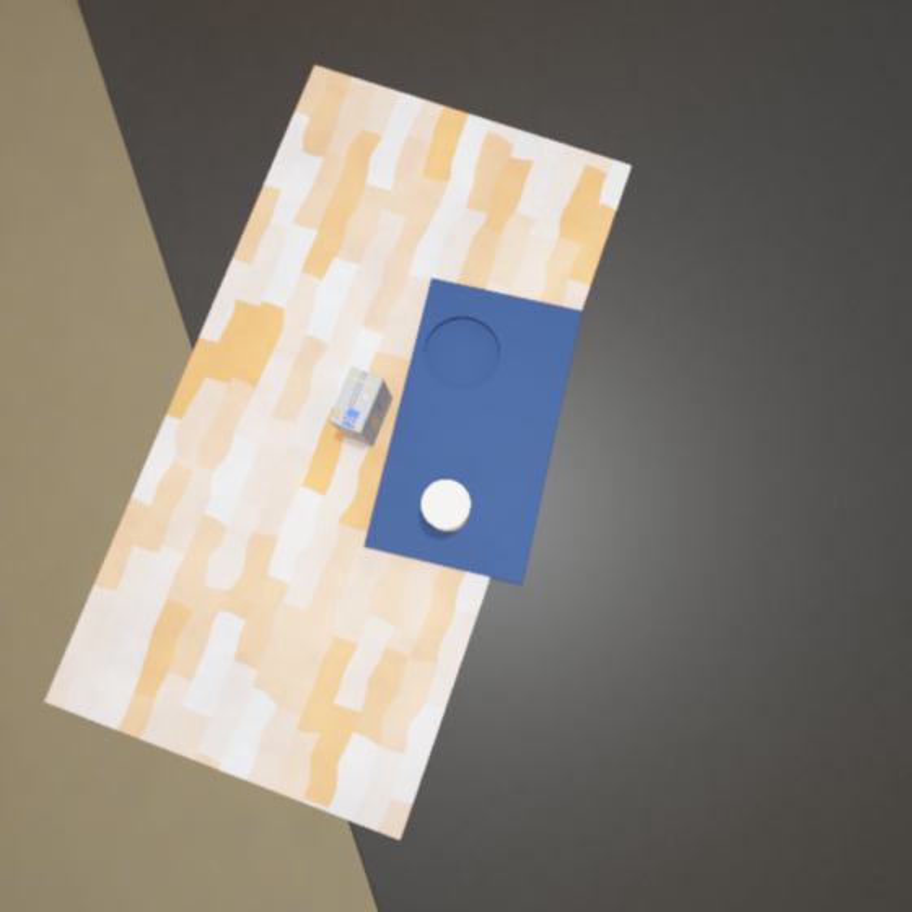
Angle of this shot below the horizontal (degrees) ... 82
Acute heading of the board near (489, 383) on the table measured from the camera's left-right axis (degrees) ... 77
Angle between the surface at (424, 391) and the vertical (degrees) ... 90
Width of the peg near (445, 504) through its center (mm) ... 28
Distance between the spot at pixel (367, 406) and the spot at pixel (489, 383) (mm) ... 95
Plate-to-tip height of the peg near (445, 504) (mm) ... 67
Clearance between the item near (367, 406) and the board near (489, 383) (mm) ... 6
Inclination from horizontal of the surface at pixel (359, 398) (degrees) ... 0
